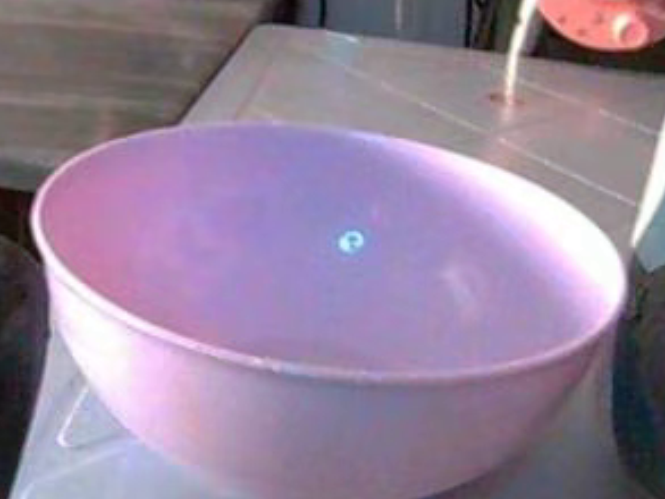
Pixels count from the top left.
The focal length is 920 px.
please estimate depth for point 257,155 0.291 meters
Estimate the distance from the camera to point 296,375. 0.173 meters
How far does the camera sit from point 302,87? 0.571 meters
